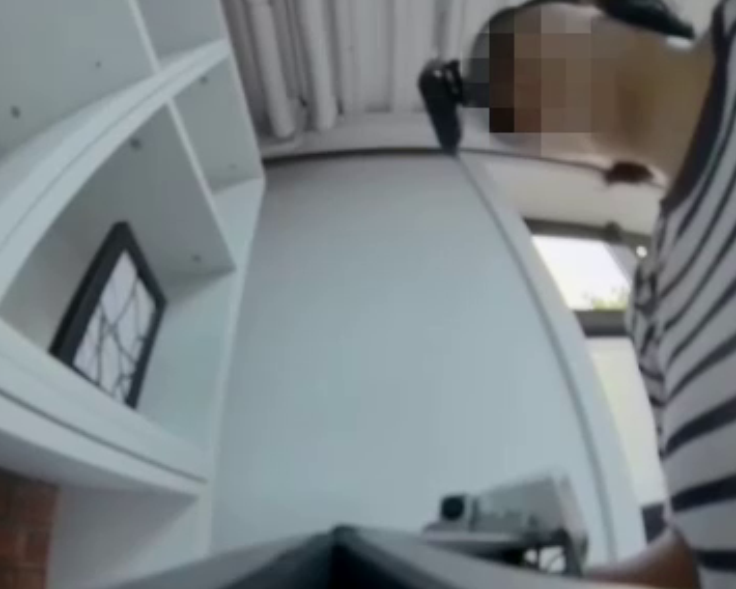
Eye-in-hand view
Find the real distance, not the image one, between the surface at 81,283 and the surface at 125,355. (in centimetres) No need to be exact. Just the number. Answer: 8
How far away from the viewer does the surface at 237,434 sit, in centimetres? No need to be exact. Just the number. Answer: 70
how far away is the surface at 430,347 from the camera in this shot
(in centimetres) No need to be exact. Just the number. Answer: 87
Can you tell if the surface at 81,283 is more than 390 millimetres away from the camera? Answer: no
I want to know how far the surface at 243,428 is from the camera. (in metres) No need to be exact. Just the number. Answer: 0.71
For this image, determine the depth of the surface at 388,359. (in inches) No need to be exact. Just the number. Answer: 33
